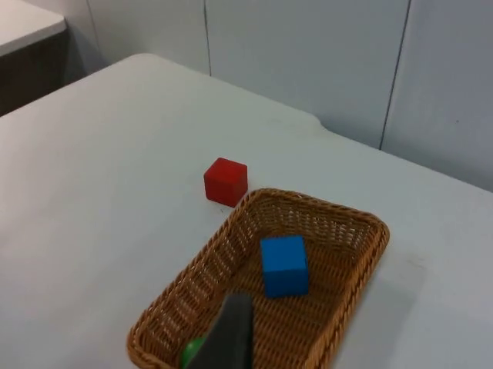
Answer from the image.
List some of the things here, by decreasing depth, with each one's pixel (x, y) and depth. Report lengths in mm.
- red cube: [226, 181]; 667 mm
- brown wicker basket: [344, 245]; 604 mm
- blue cube: [284, 264]; 525 mm

